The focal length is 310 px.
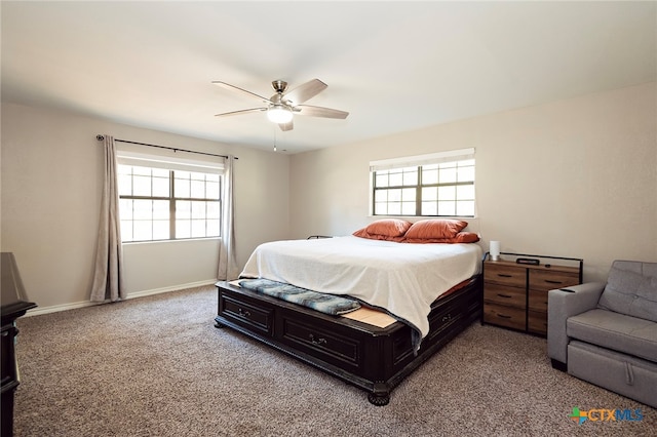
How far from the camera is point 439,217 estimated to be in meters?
4.42

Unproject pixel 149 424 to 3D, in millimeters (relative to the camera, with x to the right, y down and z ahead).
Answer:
(-1056, 1214, 1816)

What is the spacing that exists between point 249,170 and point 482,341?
15.1ft

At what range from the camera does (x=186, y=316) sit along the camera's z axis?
3.68 m

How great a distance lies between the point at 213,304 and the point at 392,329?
2.89m

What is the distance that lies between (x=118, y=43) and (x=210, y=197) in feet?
11.1

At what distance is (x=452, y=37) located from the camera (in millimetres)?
2170

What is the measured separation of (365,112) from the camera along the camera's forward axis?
3779mm

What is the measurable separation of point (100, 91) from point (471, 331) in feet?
15.1

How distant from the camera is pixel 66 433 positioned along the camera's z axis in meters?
1.73

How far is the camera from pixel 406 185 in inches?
190

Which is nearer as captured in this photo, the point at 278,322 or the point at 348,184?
the point at 278,322

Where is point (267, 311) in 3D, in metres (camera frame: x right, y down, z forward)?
(-0.56, 0.85, 2.82)

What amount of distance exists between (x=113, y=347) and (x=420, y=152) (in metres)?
4.31

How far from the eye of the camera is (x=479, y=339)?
3047mm

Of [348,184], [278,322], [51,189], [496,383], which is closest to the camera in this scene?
[496,383]

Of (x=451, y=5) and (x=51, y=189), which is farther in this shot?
(x=51, y=189)

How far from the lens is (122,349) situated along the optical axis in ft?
9.16

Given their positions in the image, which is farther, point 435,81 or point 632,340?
point 435,81

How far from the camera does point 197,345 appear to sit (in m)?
2.90

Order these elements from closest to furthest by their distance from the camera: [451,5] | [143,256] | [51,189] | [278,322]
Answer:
[451,5] < [278,322] < [51,189] < [143,256]

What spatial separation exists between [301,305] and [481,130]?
10.4ft

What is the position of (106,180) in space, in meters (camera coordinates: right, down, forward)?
(-2.98, -0.52, 4.13)
